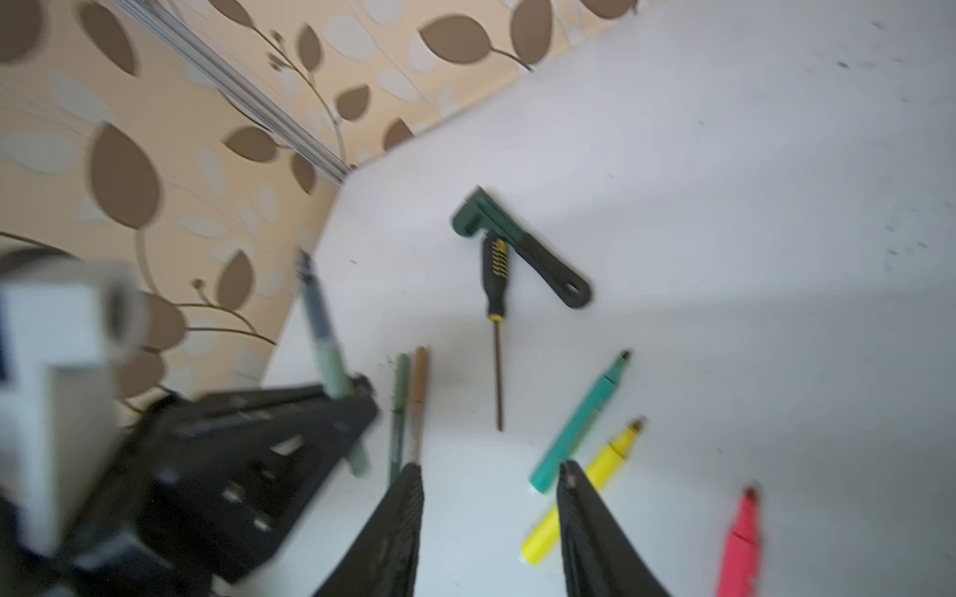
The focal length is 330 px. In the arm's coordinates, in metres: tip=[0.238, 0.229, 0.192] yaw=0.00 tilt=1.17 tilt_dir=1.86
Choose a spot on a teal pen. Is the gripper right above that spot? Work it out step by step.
Teal pen: pixel (579, 423)
Going straight down, the gripper lands at: (640, 512)
Error right in the image ≈ -0.026 m
Error up in the image ≈ 0.053 m
Image right, in the arm's axes = (cos(yaw), sin(yaw)) = (cos(0.00), sin(0.00)) = (1.000, 0.000)
Image up, in the arm's axes = (-sin(yaw), cos(yaw)) = (0.000, 1.000)
Move = error right · image right + error up · image up = -0.026 · (1.000, 0.000) + 0.053 · (0.000, 1.000) = (-0.026, 0.053) m
Target = tip + move = (0.238, 0.229) + (-0.026, 0.053) = (0.212, 0.282) m
Length of the move = √((-0.026)² + 0.053²) = 0.059 m
Lined up (within 0.02 m)? 0.059 ≥ 0.02, so no
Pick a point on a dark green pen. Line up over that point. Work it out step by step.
Dark green pen: pixel (400, 403)
Going straight down, the gripper lands at: (640, 512)
Error right in the image ≈ -0.221 m
Error up in the image ≈ 0.102 m
Image right, in the arm's axes = (cos(yaw), sin(yaw)) = (cos(0.00), sin(0.00)) = (1.000, 0.000)
Image up, in the arm's axes = (-sin(yaw), cos(yaw)) = (0.000, 1.000)
Move = error right · image right + error up · image up = -0.221 · (1.000, 0.000) + 0.102 · (0.000, 1.000) = (-0.221, 0.102) m
Target = tip + move = (0.238, 0.229) + (-0.221, 0.102) = (0.017, 0.331) m
Length of the move = √((-0.221)² + 0.102²) = 0.243 m
Lined up to begin with (within 0.02 m)? 0.243 ≥ 0.02, so no
